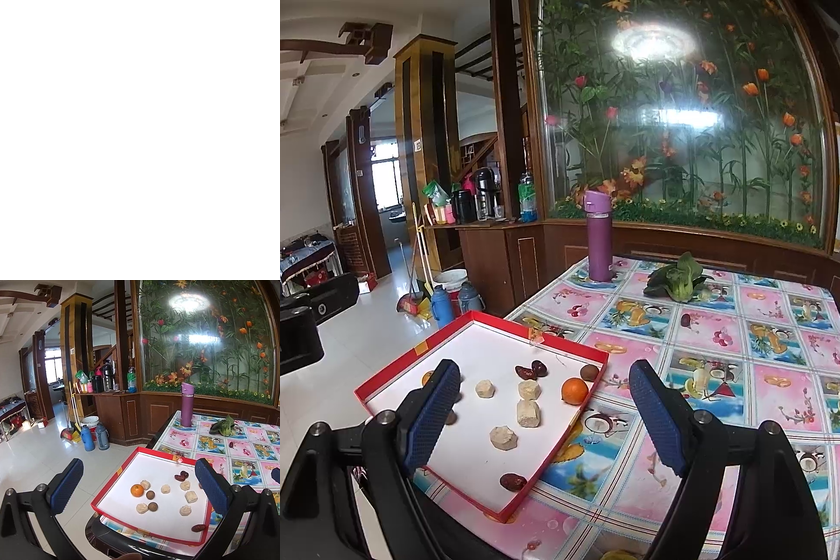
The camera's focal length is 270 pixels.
(1) Which has the larger depth value, the surface at (555, 299) or the orange located at (574, 391)?
Solution: That's the surface at (555, 299).
(2) Which has the larger depth value, the surface at (660, 327) or the surface at (363, 308)?
Solution: That's the surface at (363, 308).
(3) Which has the larger depth value, the surface at (508, 236) or the surface at (509, 349)?
Solution: That's the surface at (508, 236).
(4) Which has the larger depth value, the surface at (443, 313) or the surface at (763, 363)?
Solution: That's the surface at (443, 313).
(5) Next, the distance between the orange located at (574, 391) and the surface at (555, 299). Roughly is fine.
Solution: I'd say 30 cm.
(6) What is the true 3D distance from the surface at (763, 363) to the surface at (509, 349)? Roughly is fine.
Solution: They're about 42 cm apart.
(7) how far is the surface at (363, 308) from the surface at (443, 313) in real life
Roughly is fine.
Solution: Around 139 cm, point to point.
